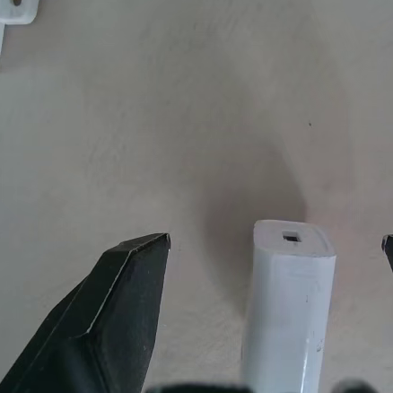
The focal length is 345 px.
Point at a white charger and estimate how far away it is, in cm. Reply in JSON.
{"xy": [288, 308], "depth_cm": 9.3}
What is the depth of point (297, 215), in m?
0.121
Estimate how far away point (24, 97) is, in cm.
11.3
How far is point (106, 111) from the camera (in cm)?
11.5
